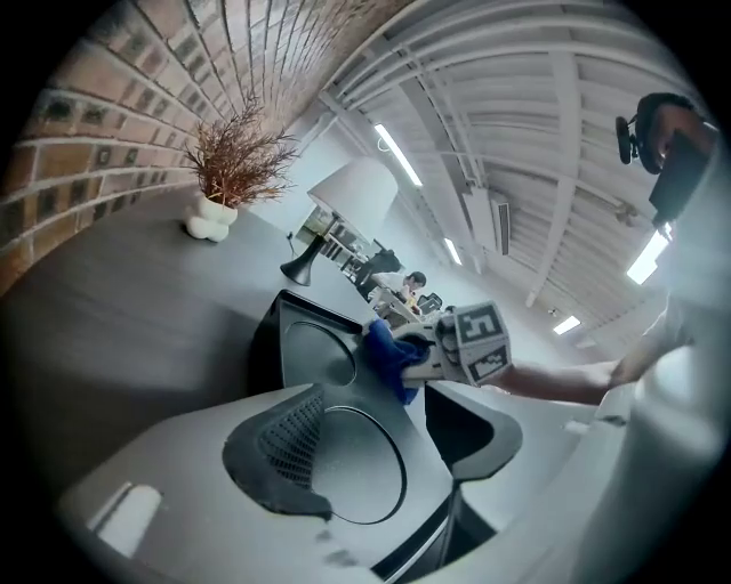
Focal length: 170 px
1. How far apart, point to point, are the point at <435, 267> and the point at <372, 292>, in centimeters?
309.1 centimeters
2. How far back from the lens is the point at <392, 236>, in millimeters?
3806 millimeters
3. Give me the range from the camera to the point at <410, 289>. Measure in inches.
80.0 inches
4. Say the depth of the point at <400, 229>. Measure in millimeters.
3818 millimeters
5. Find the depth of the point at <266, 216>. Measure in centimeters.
274.2 centimeters
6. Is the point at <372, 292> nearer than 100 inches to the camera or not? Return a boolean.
true
